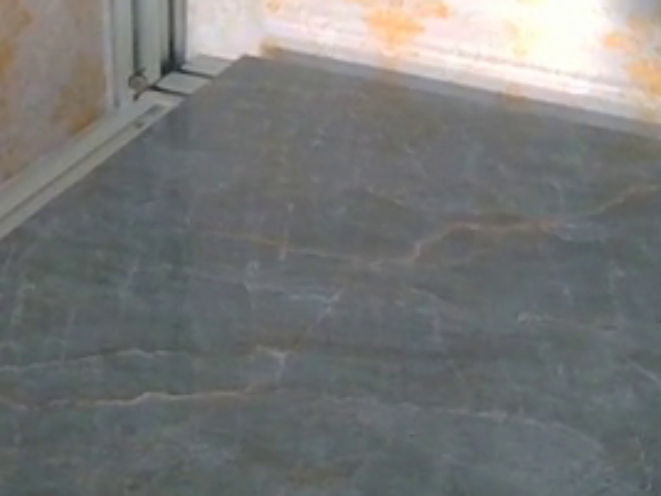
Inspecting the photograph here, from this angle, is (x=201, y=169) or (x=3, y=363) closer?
(x=3, y=363)

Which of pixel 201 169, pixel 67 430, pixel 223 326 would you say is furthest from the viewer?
pixel 201 169

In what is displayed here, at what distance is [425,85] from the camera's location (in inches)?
20.63

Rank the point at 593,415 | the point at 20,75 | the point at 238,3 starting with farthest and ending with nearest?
the point at 238,3 > the point at 20,75 > the point at 593,415

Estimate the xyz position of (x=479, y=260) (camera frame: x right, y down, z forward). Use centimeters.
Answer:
(5.8, 0.4, 37.7)

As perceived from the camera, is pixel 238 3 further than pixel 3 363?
Yes

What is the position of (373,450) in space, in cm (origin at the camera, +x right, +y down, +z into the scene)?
(1.2, 5.8, 28.5)

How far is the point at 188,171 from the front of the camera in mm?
421

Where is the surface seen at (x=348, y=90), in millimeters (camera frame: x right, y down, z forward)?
(10, -84, 512)

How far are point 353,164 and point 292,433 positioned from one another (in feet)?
0.582

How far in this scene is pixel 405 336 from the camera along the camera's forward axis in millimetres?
332

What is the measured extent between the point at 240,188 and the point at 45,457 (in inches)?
6.55

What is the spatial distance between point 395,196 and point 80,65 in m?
0.224

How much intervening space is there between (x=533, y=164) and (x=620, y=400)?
0.541ft

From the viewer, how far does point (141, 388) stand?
0.986 ft

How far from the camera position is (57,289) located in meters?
0.341

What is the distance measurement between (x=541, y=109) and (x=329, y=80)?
0.372 feet

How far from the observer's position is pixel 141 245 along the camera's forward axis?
370 mm

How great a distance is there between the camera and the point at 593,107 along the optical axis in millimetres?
514

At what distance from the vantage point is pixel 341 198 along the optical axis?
16.16 inches

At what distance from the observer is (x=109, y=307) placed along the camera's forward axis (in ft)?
1.097

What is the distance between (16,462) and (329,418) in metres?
0.091

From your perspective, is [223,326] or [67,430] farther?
[223,326]
